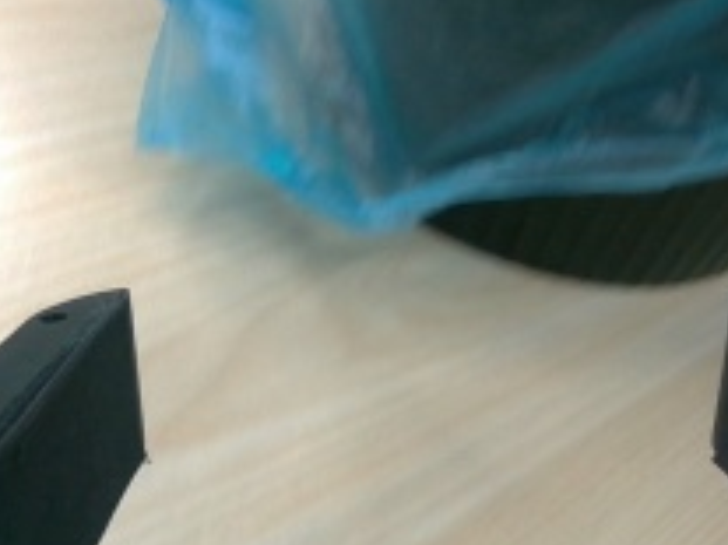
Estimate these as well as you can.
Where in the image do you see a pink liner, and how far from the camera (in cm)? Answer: no pink liner in view
